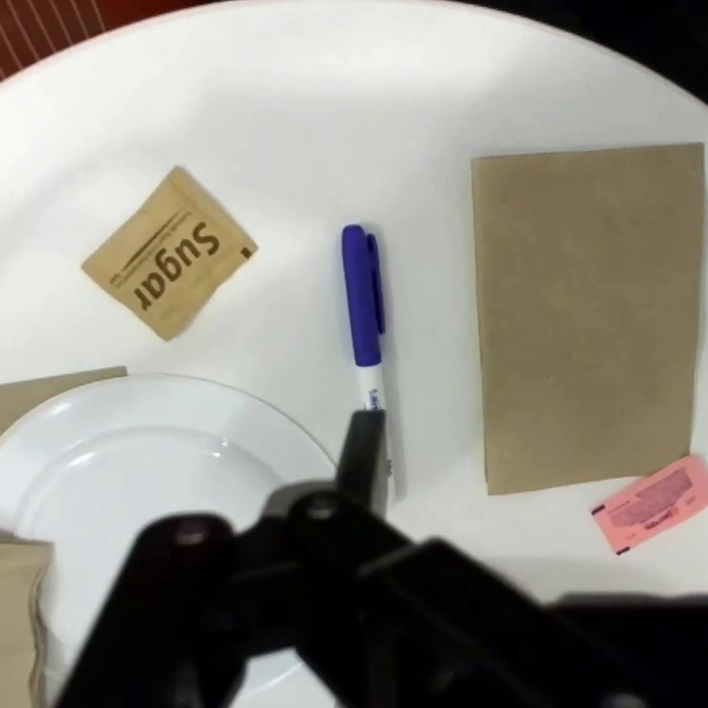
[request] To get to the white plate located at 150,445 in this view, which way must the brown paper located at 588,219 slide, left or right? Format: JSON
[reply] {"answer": "left"}
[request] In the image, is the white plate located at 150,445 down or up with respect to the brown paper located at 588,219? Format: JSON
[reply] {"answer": "down"}
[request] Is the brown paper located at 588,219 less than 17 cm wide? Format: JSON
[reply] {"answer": true}
